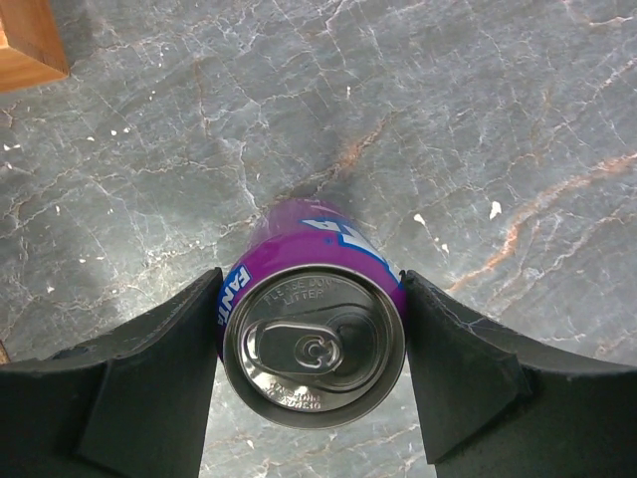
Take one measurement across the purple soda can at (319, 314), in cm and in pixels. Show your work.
True size ≈ 5.6 cm
Edge pixels: (217, 314), (402, 314)
Size in the image = 402 − 217 = 185 px
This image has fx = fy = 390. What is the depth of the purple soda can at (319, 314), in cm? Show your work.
Depth = focal length × true size ÷ size in the image = 390 × 5.6 ÷ 185 = 11.8 cm
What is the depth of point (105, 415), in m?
0.061
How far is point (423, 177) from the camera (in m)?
0.230
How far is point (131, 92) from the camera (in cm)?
21.6
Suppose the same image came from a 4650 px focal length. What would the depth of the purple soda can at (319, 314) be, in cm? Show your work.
Depth = focal length × true size ÷ size in the image = 4650 × 5.6 ÷ 185 = 140.8 cm
